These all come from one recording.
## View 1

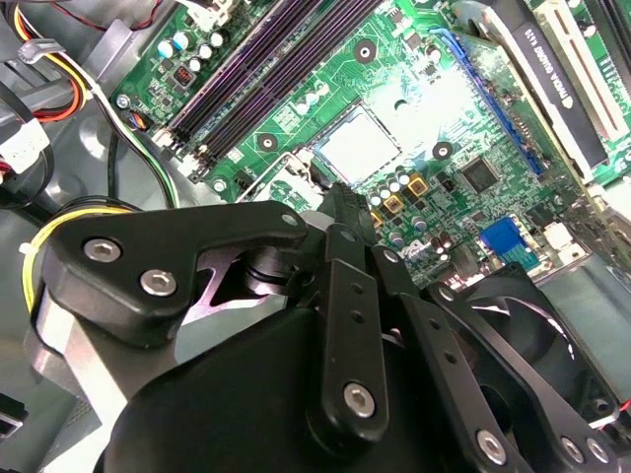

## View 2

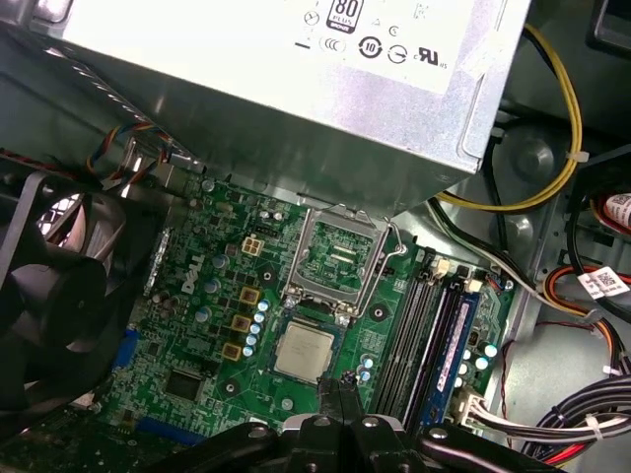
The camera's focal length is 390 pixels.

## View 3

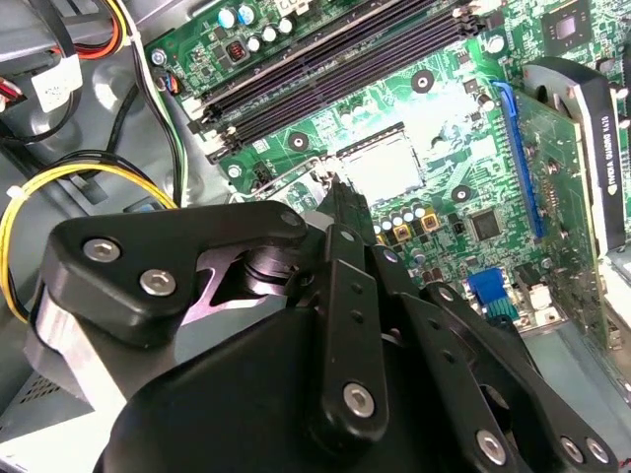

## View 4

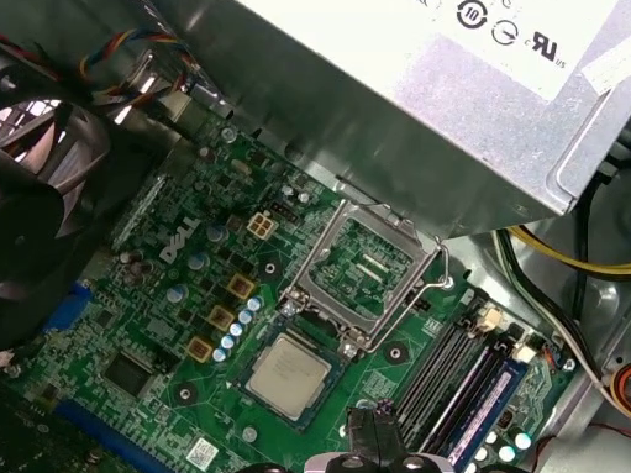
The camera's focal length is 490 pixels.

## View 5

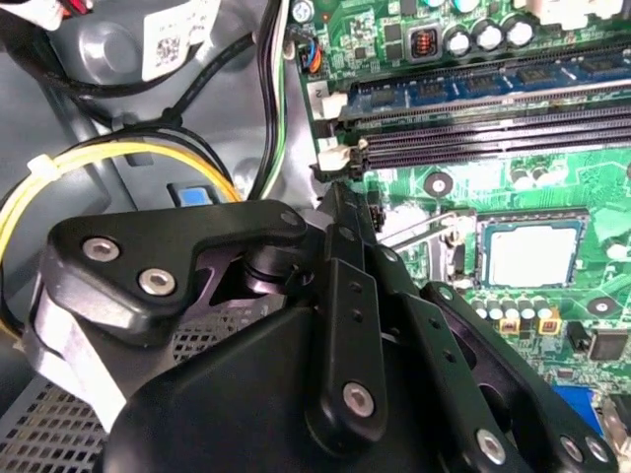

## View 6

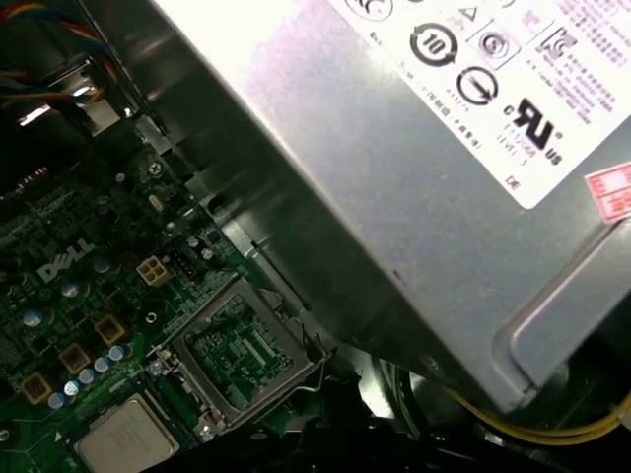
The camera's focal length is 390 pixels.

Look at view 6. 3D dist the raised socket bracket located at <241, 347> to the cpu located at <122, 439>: 6.1 centimetres.
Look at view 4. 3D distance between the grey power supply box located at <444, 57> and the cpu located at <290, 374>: 17.6 centimetres.
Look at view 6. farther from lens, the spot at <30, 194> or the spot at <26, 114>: The spot at <30, 194>.
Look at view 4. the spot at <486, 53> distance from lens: 10.4 centimetres.
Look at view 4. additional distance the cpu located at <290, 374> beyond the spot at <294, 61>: 11.7 centimetres.
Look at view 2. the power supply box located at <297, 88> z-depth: 11.5 centimetres.
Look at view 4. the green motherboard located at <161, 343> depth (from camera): 25.0 centimetres.
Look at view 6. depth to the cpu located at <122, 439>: 16.3 centimetres.
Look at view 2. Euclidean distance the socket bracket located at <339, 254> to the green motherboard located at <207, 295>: 9.0 centimetres.
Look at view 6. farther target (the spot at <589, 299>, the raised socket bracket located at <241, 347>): The raised socket bracket located at <241, 347>.
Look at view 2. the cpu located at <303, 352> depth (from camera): 24.6 centimetres.
